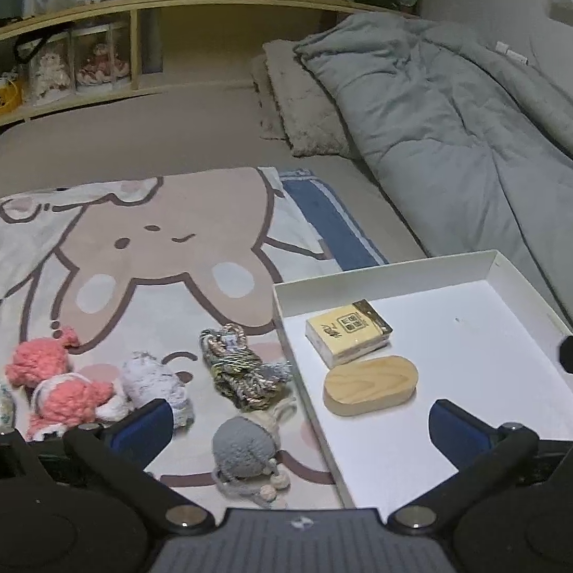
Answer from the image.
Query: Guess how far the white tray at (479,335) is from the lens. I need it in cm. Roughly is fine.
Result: 43 cm.
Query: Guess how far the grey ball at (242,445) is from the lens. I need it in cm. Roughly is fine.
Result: 28 cm.
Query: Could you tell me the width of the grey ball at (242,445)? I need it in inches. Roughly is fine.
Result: 2 in.
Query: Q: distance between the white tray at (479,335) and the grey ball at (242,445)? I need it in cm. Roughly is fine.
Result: 31 cm.
